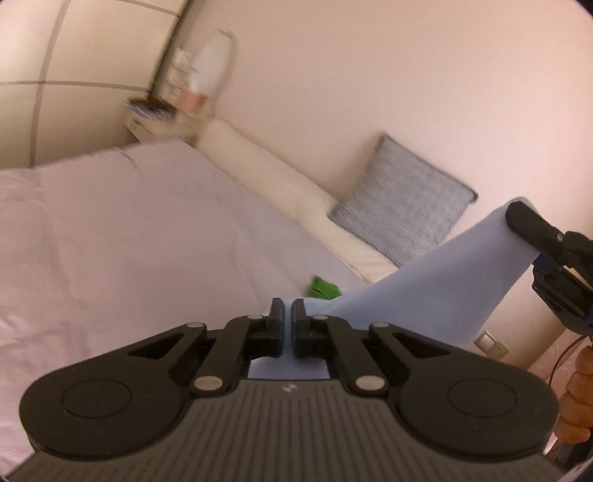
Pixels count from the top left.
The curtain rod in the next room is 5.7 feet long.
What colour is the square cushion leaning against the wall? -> The cushion is grey.
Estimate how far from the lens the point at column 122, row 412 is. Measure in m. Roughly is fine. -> 0.04 m
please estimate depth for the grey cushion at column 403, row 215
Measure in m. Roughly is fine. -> 0.87 m
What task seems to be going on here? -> handling a piece of cloth
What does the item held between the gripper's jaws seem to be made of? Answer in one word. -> fabric
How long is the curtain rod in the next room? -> 5.7 feet
